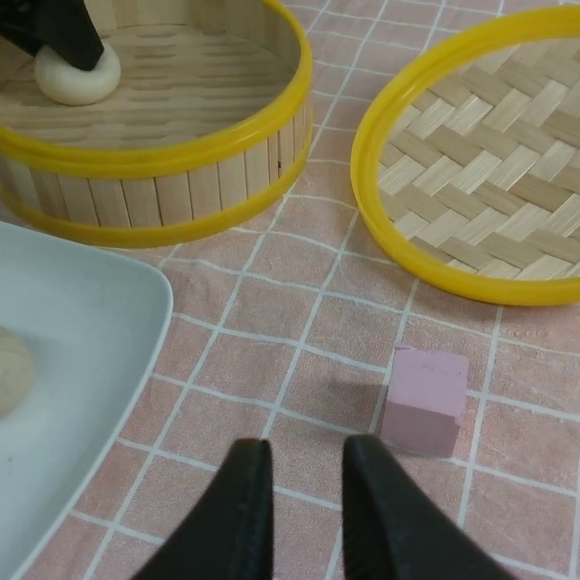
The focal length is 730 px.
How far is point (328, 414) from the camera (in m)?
0.36
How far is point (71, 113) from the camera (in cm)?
49.4
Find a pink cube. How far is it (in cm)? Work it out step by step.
Pixel: (423, 416)
Endpoints: (416, 451), (435, 352)
Size in the image = sqrt((435 - 416)^2 + (451 - 352)^2) = 101 px
Actual size ≈ 4.7 cm
Distance = focal length * actual size / size in the image = 730 * 4.7 / 101 = 34.0 cm
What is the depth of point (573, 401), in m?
0.36
